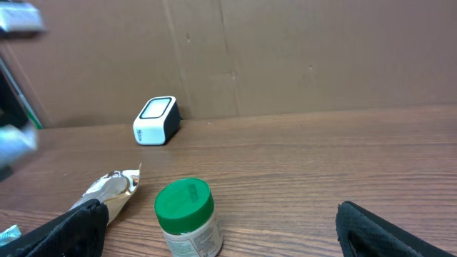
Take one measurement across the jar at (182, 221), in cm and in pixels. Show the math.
True span ≈ 6.1 cm
Edge pixels: (161, 228), (215, 212)
Span in the image = √((215 - 161)² + (228 - 212)²) = 56 px
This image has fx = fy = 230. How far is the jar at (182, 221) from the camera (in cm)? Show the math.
Depth = focal length · true span / span in the image = 230 · 6.1 / 56 = 25.1 cm
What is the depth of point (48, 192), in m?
0.477
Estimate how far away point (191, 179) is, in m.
0.291
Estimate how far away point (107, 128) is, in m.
0.765
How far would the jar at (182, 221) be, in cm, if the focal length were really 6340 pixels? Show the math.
Depth = focal length · true span / span in the image = 6340 · 6.1 / 56 = 690.6 cm
